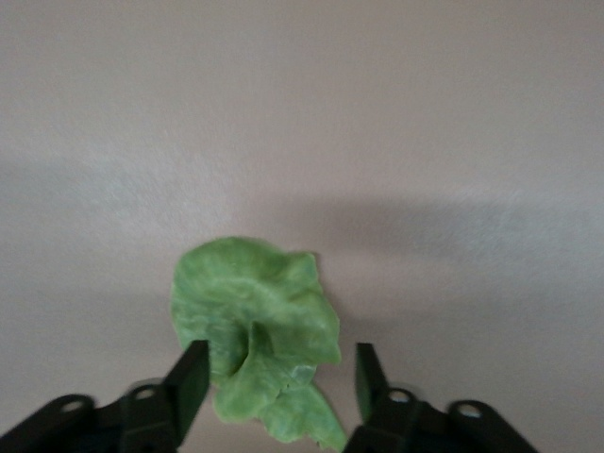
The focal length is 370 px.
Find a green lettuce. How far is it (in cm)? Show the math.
Position in the image: (246, 296)
Edge pixels: (249, 238), (261, 421)
Span in pixels = √((261 - 249)² + (421 - 238)²) = 183 px
Actual span ≈ 10.7 cm
Distance from the camera = focal length × actual span / span in pixels = 370 × 10.7 / 183 = 21.6 cm
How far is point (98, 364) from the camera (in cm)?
21.8
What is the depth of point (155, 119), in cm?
21.0
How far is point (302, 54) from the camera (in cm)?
21.1
